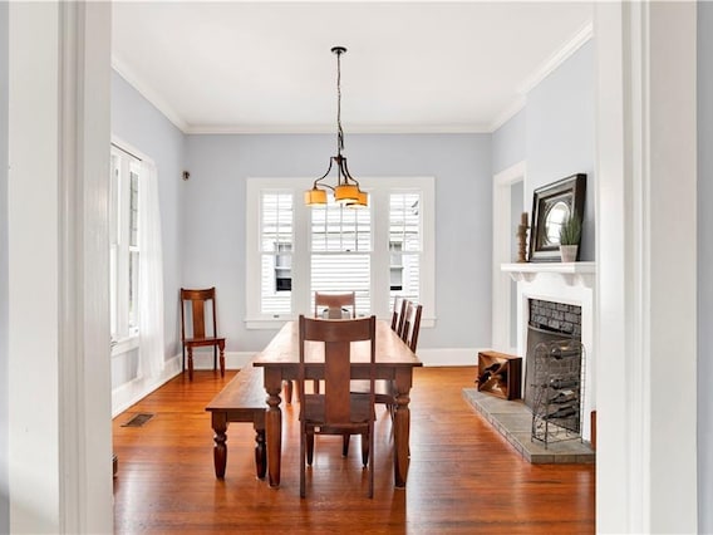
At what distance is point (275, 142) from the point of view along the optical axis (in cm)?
556

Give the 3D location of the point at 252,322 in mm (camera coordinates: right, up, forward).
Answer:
(-1223, -643, 5531)

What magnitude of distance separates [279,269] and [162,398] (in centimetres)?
200

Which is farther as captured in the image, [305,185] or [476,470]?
[305,185]

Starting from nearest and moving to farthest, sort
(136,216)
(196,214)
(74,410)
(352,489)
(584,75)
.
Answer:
(74,410) < (352,489) < (584,75) < (136,216) < (196,214)

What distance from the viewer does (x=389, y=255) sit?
564cm

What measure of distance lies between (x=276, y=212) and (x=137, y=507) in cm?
378

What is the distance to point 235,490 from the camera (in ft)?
8.09

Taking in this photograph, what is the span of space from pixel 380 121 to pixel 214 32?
2.45 m

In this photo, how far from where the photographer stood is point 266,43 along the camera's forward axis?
3.40 m

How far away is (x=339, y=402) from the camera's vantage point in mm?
2428

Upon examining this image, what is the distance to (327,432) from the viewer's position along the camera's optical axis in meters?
2.45

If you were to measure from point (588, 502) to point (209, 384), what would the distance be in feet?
11.5

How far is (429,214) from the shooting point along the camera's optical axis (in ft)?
18.5

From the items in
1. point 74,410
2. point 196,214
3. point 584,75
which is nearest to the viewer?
point 74,410

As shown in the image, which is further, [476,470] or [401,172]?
[401,172]

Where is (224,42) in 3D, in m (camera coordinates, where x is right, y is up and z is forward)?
(-0.96, 1.62, 3.37)

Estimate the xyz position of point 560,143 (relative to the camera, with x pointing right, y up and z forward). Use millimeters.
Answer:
(1528, 928, 3609)

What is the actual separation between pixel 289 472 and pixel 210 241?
137 inches

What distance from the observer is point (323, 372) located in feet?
8.15

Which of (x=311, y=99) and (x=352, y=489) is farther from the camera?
(x=311, y=99)

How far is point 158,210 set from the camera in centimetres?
452

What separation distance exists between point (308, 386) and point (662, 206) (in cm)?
433
